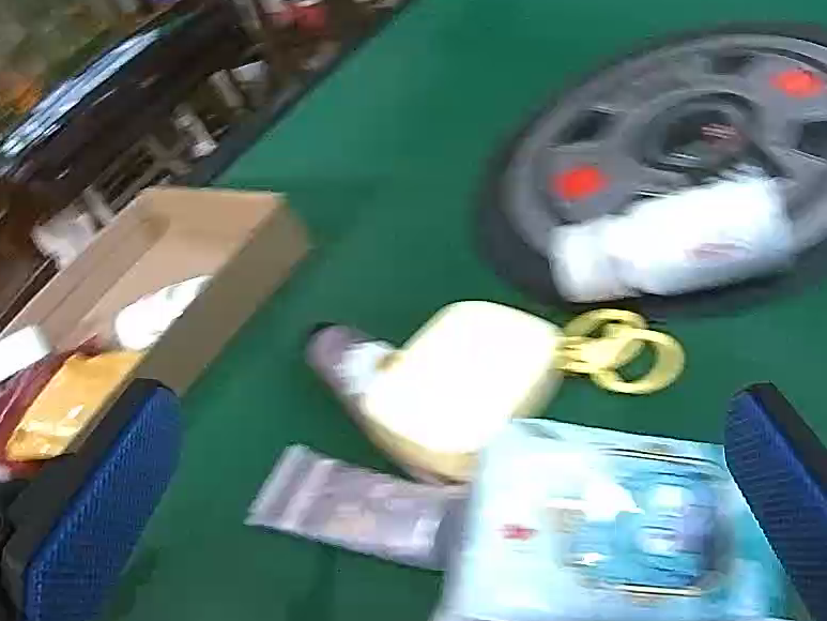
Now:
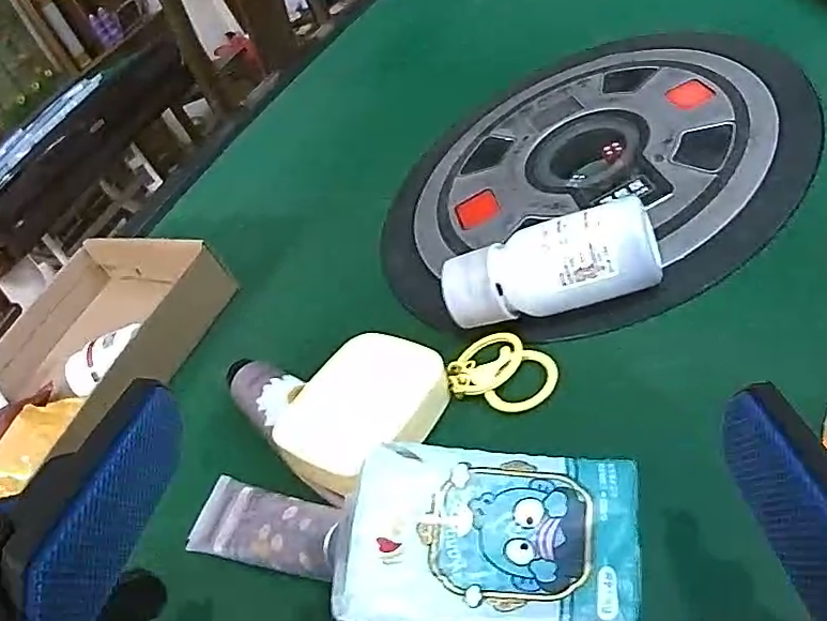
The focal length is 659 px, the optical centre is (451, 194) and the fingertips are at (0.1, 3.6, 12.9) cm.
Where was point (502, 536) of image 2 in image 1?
[644, 525]
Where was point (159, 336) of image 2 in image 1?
[226, 293]
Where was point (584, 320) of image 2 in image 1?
[707, 302]
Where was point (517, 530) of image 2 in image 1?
[661, 519]
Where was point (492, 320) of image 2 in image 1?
[605, 296]
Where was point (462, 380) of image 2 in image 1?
[571, 357]
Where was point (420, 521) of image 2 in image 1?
[559, 507]
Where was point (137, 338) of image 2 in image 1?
[205, 291]
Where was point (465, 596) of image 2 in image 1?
[602, 590]
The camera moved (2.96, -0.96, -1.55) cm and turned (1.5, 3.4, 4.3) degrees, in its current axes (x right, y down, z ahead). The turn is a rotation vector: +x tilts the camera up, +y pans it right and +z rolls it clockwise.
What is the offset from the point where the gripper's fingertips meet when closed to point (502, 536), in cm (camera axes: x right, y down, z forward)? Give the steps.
In image 1: (644, 525)
Lens distortion: too large to triangulate
Estimated depth: about 15.2 cm
Right of the camera: about 1.3 cm
Down from the camera: about 8.7 cm
Offset = (right, down, depth) - fingertips = (1.3, 8.7, 15.2) - (0.1, 3.6, 12.9) = (1.2, 5.1, 2.3) cm
Between the fingers? no
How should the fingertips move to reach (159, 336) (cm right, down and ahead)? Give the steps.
In image 1: (226, 293)
Lens distortion: too large to triangulate
Estimated depth: about 33.5 cm
Right of the camera: about -16.2 cm
Down from the camera: about 7.9 cm
Offset = (right, down, depth) - fingertips = (-16.2, 7.9, 33.5) - (0.1, 3.6, 12.9) = (-16.3, 4.3, 20.6) cm
Between the fingers? no
